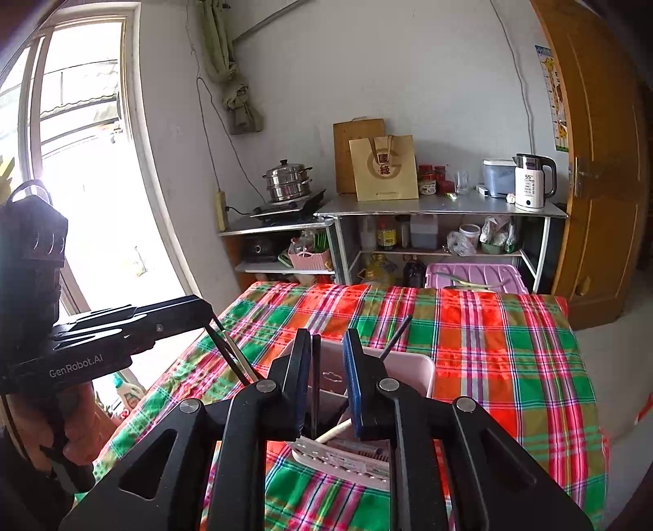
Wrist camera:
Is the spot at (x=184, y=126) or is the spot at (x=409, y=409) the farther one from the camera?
the spot at (x=184, y=126)
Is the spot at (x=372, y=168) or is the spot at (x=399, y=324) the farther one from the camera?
the spot at (x=372, y=168)
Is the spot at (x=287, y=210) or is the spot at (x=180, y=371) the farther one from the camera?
the spot at (x=287, y=210)
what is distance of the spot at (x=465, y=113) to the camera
around 1019 millimeters
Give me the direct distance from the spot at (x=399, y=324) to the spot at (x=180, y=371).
around 442 millimeters
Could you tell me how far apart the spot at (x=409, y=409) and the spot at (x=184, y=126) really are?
around 1555 millimeters
